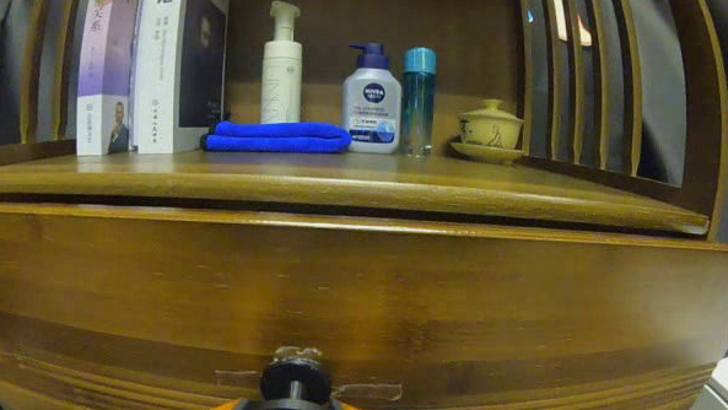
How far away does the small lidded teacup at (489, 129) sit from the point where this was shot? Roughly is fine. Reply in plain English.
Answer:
It's 45 centimeters away.
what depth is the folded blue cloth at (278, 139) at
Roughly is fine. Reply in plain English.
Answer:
Looks like 36 centimeters.
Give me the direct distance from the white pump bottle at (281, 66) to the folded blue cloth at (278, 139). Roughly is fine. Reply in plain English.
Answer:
Straight line: 11 centimeters.
